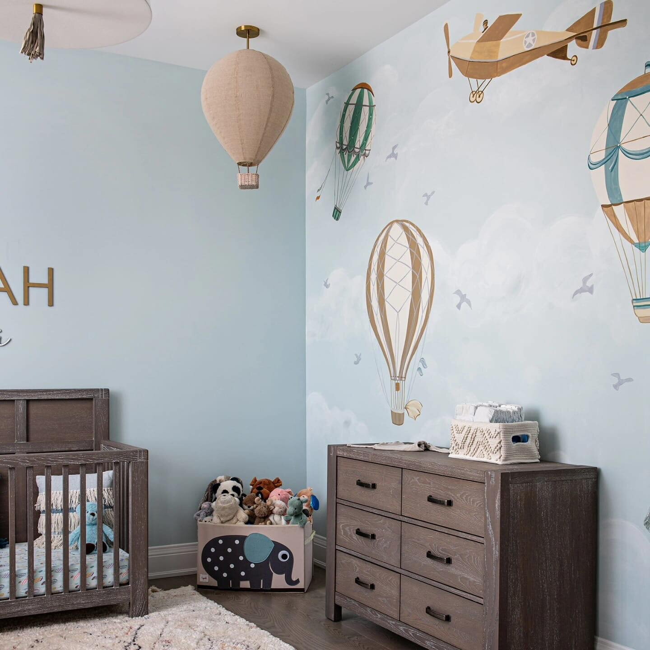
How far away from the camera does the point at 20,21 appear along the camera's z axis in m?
2.05

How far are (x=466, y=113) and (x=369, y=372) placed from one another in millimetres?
1219

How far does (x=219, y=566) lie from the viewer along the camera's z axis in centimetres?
307

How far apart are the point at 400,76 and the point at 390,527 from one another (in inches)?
76.1

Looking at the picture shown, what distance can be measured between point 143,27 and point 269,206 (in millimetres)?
1680

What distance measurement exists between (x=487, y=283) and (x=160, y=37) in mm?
1866

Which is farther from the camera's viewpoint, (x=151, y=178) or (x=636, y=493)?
(x=151, y=178)

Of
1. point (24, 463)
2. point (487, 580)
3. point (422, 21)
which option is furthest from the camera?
point (422, 21)

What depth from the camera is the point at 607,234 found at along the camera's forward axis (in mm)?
2168

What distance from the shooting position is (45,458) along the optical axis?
252 centimetres

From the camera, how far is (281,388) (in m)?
3.68

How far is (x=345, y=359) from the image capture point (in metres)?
3.42

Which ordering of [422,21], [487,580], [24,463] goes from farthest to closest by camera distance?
[422,21]
[24,463]
[487,580]

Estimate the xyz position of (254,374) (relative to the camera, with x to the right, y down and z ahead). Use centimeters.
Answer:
(-37, 26, 362)

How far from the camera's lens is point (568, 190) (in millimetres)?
2305

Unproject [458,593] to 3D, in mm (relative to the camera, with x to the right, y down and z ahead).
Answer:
(404, 814, 2115)

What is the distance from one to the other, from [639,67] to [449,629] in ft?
5.89

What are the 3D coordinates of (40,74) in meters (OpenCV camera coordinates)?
(-1.28, -1.13, 3.15)

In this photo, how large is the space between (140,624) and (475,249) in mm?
1861

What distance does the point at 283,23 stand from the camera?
9.95ft

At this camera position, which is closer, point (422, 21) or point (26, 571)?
point (26, 571)

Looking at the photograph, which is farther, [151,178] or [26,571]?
[151,178]

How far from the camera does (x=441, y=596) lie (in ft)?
7.16
